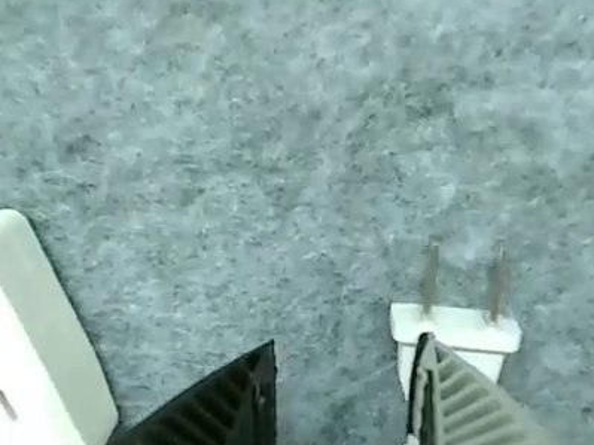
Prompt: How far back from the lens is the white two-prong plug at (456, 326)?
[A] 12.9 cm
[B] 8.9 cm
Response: [A] 12.9 cm

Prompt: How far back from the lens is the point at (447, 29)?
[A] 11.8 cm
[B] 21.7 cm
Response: [A] 11.8 cm

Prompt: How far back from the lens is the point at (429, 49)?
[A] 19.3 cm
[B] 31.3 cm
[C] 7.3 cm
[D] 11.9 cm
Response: [D] 11.9 cm

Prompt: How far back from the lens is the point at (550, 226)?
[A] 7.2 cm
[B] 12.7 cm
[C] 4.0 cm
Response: [B] 12.7 cm

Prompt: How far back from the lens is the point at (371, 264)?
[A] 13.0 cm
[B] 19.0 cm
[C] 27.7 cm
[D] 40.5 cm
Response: [A] 13.0 cm

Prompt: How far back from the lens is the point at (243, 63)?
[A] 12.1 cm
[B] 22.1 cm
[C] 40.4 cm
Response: [A] 12.1 cm

